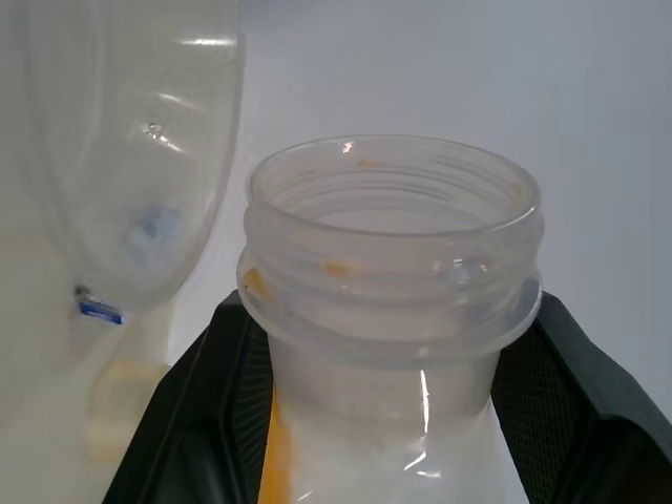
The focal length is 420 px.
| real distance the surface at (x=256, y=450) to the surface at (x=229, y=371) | 17 millimetres |
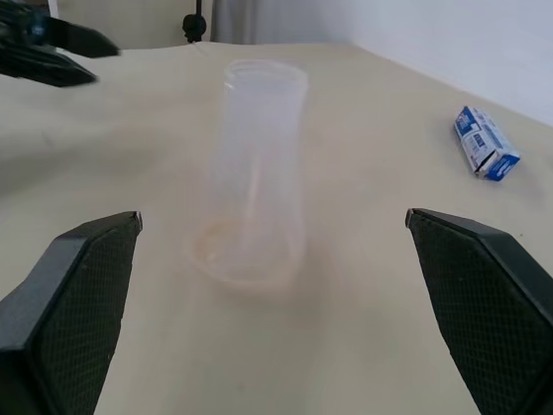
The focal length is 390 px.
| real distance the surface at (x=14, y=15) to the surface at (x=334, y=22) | 765 millimetres |
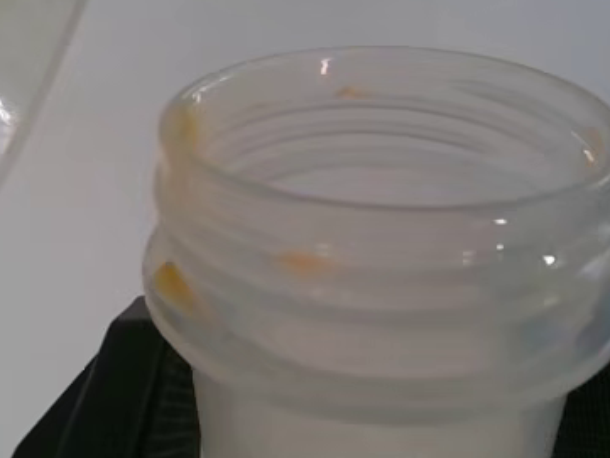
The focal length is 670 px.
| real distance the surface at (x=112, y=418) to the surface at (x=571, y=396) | 52 millimetres |
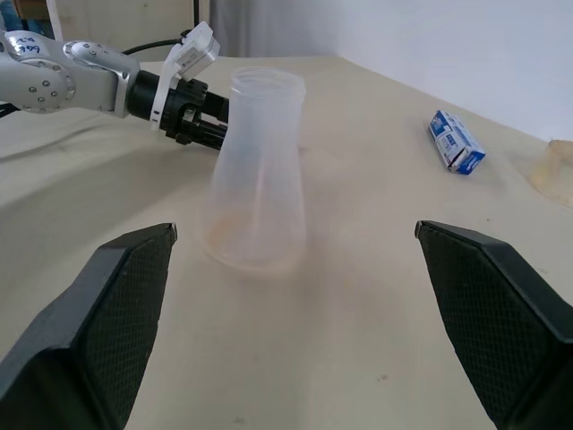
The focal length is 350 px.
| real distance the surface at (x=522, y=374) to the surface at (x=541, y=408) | 5 millimetres |
